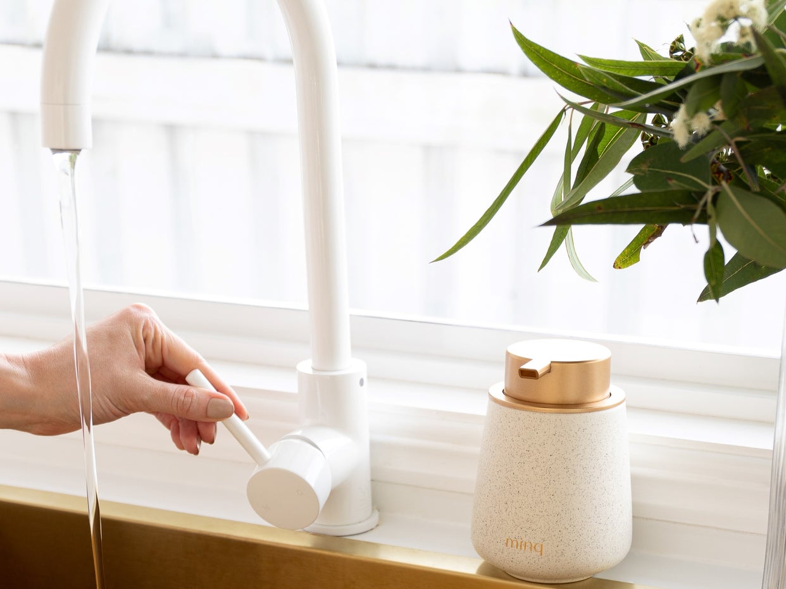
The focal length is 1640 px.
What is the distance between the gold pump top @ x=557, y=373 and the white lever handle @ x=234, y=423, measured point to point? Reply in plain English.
Around 18.9cm.
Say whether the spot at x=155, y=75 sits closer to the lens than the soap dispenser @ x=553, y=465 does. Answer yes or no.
no
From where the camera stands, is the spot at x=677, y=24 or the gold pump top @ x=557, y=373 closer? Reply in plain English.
The gold pump top @ x=557, y=373 is closer to the camera.
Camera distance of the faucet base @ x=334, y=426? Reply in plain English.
The depth is 94.3cm.
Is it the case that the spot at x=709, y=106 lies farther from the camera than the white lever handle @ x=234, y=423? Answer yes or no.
no
